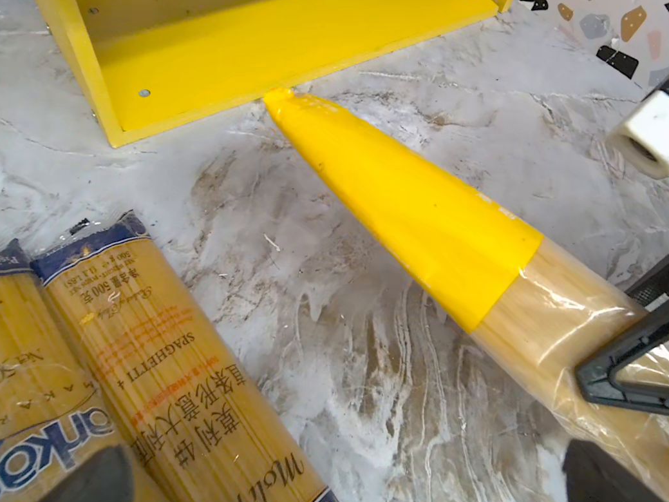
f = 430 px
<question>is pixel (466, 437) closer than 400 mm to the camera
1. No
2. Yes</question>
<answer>2. Yes</answer>
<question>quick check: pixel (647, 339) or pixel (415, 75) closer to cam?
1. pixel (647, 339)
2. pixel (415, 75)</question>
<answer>1. pixel (647, 339)</answer>
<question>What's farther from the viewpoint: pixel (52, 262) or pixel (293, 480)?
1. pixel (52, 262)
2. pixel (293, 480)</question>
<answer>1. pixel (52, 262)</answer>
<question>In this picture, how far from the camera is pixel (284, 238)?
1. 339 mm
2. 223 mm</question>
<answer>1. 339 mm</answer>
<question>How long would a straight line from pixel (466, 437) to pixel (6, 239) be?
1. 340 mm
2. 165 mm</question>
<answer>1. 340 mm</answer>
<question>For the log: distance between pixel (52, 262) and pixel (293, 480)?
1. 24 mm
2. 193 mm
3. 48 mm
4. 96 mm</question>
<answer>2. 193 mm</answer>
